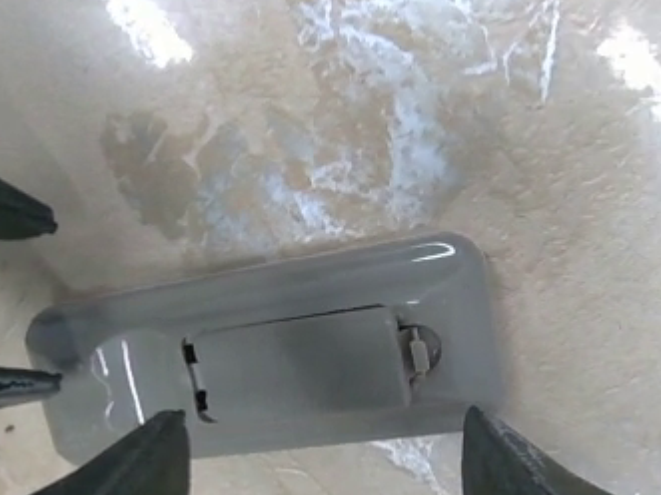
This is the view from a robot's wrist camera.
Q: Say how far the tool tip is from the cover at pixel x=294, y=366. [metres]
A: ~0.049 m
